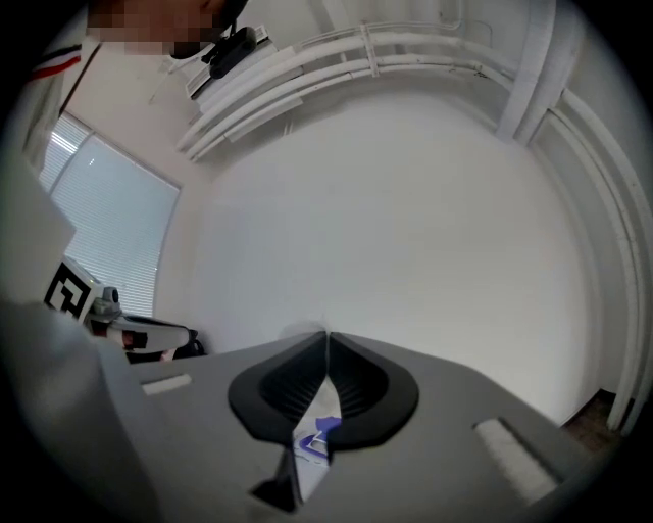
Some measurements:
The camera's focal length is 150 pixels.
Order the spot at [207, 335] and the spot at [452, 337] by distance to the camera: which is closest?
The spot at [452, 337].
How far is the spot at [199, 206] to the spot at [435, 236]? Answer in centimetres.
196.9 centimetres.
Measure the straight-line distance from the spot at [266, 265] to the spot at [401, 338]. Answer in centimetres.
72.6 centimetres.
How far away does the spot at [435, 236] sit from the point where this was shot? Answer in centimetres.
56.6 centimetres.
Let me know how far beyond the spot at [401, 338] the spot at [262, 223] sits along the viewing direction. Answer in centimetres.
38.4 centimetres.
The spot at [199, 206] vs the spot at [266, 265]: is the first one nearer the camera? Answer yes or no.
No.
